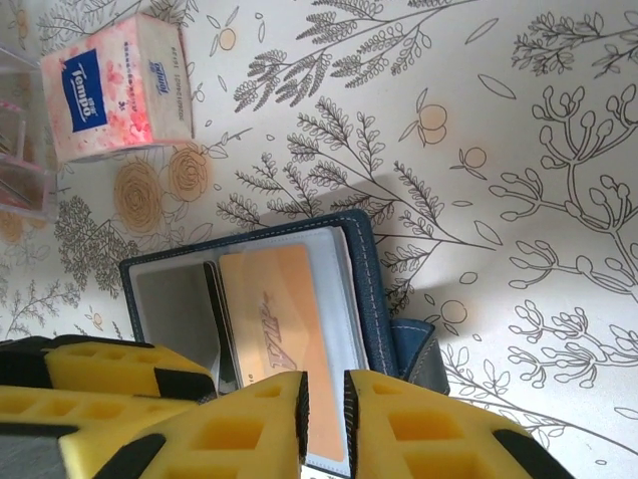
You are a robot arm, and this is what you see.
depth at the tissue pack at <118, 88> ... 168 mm.
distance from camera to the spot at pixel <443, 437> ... 68 mm.
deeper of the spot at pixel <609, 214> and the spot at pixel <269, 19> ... The spot at pixel <269, 19>.
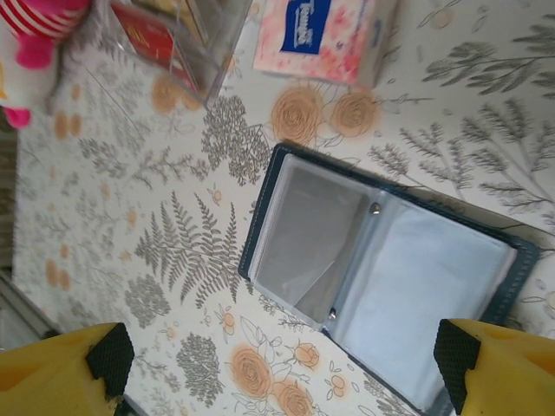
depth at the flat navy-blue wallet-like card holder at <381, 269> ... 186 mm.
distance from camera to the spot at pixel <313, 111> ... 220 mm.
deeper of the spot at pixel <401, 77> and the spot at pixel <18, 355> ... The spot at pixel <401, 77>.
